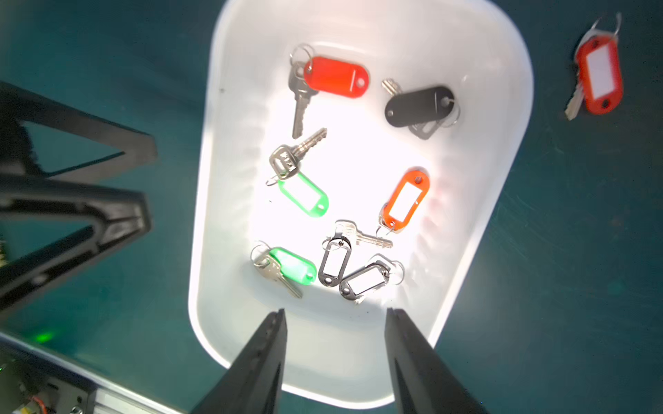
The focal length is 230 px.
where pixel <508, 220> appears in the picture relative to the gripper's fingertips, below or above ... above
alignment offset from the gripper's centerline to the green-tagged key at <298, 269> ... 34 millimetres to the left, 58 millimetres down
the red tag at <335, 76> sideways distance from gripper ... 2 millimetres to the left
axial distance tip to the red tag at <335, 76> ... 129 millimetres
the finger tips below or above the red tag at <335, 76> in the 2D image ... below
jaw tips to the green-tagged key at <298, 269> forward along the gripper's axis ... 102 millimetres
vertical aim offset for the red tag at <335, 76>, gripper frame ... 88 millimetres up
